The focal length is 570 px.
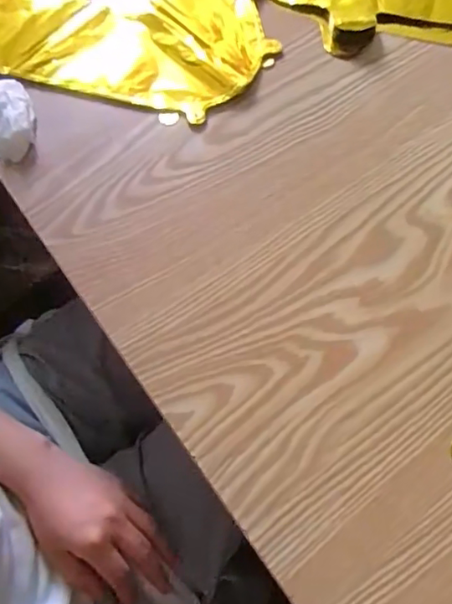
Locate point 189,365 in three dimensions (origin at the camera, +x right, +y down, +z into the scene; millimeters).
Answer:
(-27, 47, 423)

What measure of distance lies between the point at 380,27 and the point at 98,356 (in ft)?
1.40

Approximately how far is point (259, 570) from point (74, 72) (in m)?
0.58

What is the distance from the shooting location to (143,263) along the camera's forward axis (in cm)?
45.6

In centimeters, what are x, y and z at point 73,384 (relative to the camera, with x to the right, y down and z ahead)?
(-15.6, 8.5, 58.4)

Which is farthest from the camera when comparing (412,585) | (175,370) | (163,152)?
(163,152)

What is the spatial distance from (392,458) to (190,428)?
0.464 feet

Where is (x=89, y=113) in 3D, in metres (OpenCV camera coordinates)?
(-0.125, -0.173, 0.526)

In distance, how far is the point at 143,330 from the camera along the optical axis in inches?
17.09

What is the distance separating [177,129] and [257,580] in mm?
513

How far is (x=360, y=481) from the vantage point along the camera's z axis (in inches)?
15.30

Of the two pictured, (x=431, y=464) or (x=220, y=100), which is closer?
(x=431, y=464)

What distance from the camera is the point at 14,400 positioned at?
56.9 cm

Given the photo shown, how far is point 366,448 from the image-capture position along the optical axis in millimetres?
397

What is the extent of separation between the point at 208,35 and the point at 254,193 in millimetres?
179

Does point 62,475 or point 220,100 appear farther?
point 220,100

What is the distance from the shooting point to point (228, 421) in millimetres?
407

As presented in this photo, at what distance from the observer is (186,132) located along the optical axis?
509mm

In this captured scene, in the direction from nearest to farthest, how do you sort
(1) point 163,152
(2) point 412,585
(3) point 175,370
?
(2) point 412,585
(3) point 175,370
(1) point 163,152

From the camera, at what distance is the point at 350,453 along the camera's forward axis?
396 mm

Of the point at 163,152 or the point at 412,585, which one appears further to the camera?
the point at 163,152

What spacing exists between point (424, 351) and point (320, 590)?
0.595 ft

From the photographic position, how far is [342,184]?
48.6 cm
